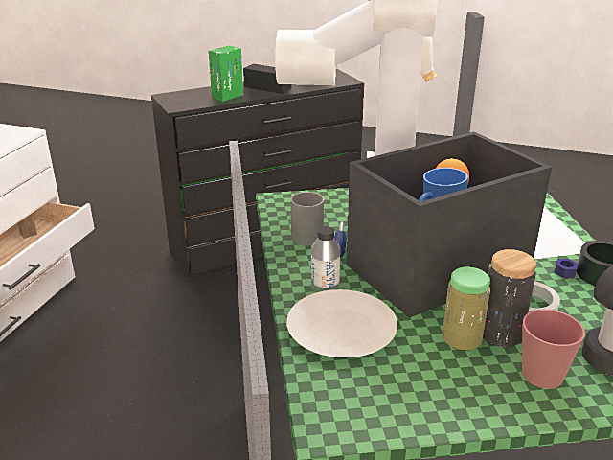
Q: Estimate the real-world distance between the plate at x=342, y=323 and the cup at x=547, y=356. Give it in feet. Tell me briefly.
A: approx 1 ft
Q: Estimate the real-world distance between the jar at x=465, y=308 and pixel x=328, y=294. Give it in feet. Tell me briefly.
A: approx 1 ft
Q: Estimate the real-world distance between pixel x=411, y=254 and the nut at x=565, y=267. Give it in feet. Tell me briefly.
A: approx 1 ft
Q: Estimate the real-world distance between pixel x=460, y=333 and pixel x=351, y=223. Give it in feet. Tell me briefly.
A: approx 1 ft
Q: Estimate the real-world distance between pixel x=378, y=270 and pixel x=125, y=441. Give it in feet. Tell me briefly.
A: approx 3 ft
